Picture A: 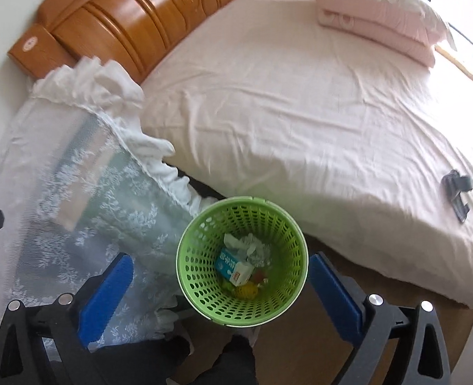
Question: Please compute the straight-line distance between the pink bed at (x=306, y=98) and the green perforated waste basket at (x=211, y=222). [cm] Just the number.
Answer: 44.3

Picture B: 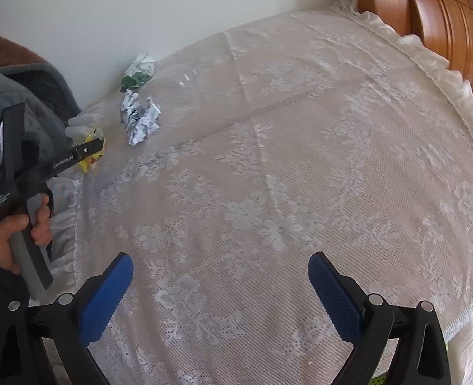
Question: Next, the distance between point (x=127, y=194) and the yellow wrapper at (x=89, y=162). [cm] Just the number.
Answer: 8.6

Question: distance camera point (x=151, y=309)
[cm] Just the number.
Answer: 17.8

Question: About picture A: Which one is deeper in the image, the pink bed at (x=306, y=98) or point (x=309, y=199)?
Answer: pink bed at (x=306, y=98)

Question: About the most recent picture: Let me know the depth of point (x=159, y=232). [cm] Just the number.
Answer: 21.0

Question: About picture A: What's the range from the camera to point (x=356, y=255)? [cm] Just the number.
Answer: 53.8

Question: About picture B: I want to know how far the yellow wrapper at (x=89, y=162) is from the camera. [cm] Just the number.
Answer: 25.0

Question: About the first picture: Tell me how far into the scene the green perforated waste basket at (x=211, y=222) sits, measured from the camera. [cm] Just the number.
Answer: 48.5

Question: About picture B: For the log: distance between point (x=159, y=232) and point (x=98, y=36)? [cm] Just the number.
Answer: 43.2

